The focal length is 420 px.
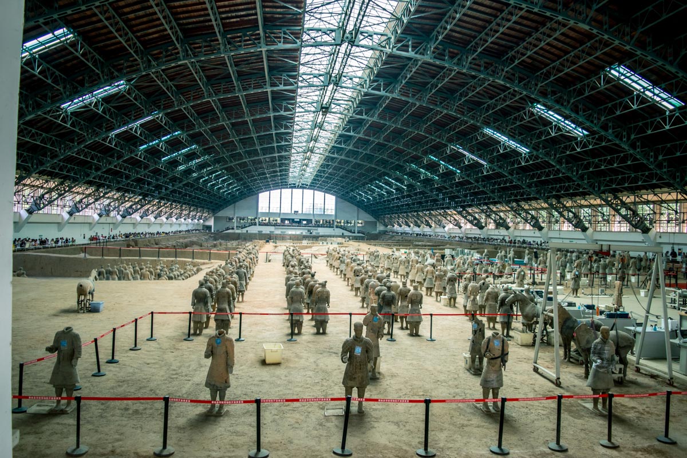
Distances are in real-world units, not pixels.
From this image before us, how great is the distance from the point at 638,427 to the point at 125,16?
67.6 ft

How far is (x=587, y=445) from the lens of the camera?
6.75m

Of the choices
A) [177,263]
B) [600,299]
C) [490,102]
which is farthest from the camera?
[177,263]

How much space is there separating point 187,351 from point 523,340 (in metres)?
9.69

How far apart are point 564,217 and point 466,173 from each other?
10007 mm

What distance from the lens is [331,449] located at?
641 cm

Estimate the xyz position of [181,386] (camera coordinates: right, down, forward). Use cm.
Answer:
(-337, 327, 874)

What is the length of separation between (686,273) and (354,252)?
22.7 metres

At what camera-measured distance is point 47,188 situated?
35.2 m

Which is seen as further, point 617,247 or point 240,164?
point 240,164

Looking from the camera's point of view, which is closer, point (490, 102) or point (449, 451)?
point (449, 451)

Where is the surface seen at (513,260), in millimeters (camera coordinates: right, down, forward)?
(13882, 2552, 34469)

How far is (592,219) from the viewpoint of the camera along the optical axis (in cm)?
4003

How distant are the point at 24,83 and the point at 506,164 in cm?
3424

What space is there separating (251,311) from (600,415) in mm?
12174

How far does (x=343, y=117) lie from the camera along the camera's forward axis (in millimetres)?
37406

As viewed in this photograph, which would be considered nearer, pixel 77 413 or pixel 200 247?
pixel 77 413

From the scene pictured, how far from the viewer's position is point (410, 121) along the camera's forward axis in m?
34.5

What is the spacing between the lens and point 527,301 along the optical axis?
12906mm

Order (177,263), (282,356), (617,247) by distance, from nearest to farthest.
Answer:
(617,247), (282,356), (177,263)

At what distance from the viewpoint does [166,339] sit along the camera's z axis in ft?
40.1

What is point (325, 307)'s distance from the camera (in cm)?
1377

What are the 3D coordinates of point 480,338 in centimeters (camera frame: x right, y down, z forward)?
(314, 252, 970)
